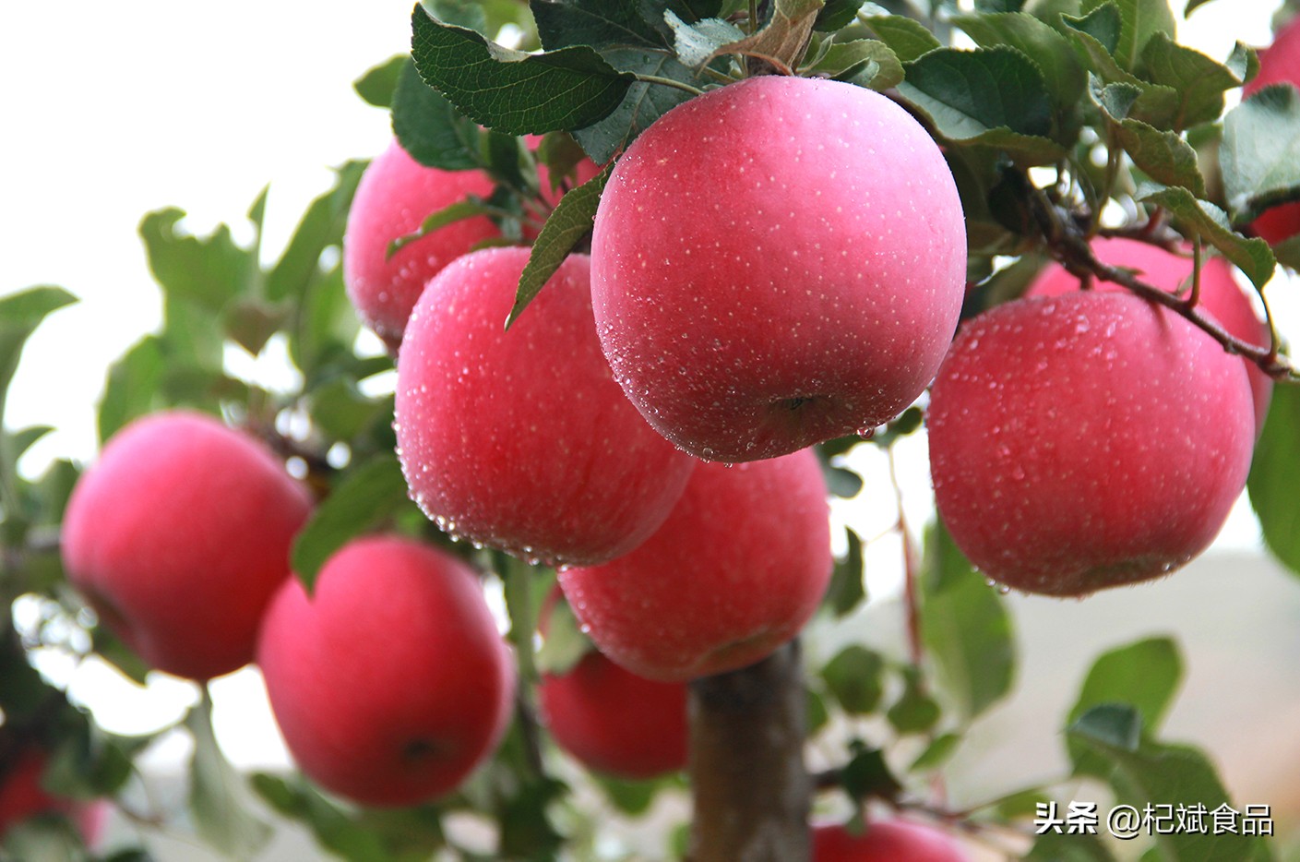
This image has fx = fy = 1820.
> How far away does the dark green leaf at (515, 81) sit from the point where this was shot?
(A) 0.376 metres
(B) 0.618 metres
A
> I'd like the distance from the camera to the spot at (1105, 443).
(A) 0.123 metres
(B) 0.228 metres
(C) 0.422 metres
C
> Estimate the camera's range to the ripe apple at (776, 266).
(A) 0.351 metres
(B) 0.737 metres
A
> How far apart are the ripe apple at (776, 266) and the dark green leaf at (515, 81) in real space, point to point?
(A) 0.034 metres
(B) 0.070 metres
B
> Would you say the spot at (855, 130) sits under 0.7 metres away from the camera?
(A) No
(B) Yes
B
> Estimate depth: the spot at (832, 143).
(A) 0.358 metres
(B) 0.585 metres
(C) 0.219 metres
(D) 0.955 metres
A
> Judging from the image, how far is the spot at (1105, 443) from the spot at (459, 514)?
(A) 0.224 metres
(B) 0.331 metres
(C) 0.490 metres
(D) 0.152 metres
D
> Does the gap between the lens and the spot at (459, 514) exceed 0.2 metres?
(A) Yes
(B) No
A
